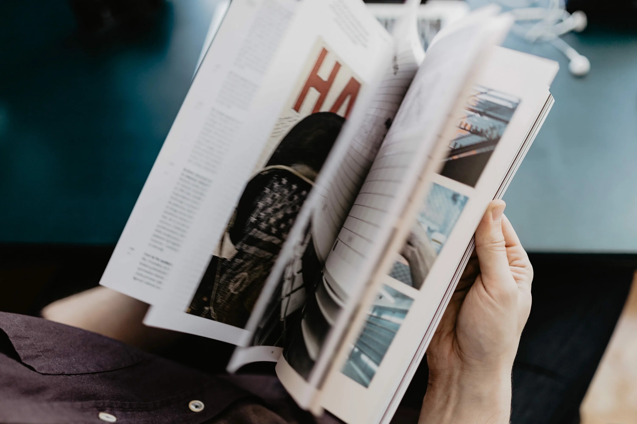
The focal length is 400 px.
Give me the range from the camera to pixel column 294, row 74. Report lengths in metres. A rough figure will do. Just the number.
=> 0.30
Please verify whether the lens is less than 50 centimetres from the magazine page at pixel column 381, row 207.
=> yes
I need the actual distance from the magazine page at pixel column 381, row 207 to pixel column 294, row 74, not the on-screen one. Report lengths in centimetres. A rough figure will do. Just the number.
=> 13
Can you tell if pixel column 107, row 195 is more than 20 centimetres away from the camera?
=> yes
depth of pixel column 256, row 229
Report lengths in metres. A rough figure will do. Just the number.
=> 0.33
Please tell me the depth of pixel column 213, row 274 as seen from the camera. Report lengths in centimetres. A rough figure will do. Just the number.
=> 33
